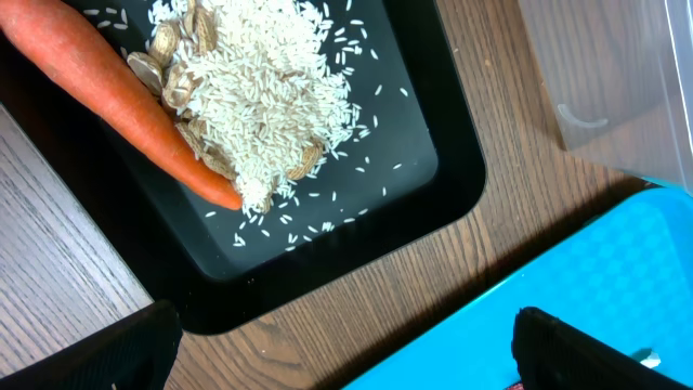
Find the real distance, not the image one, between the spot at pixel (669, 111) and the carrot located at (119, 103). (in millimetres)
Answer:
Approx. 241 mm.
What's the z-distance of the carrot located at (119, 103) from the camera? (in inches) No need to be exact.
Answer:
Approx. 6 in.
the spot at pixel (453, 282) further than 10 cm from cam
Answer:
Yes.
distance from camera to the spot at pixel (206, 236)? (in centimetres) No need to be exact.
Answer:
Approx. 21 cm.
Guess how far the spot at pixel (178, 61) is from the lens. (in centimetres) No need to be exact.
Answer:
Approx. 17 cm.
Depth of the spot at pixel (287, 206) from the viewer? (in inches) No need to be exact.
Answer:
Approx. 8 in.
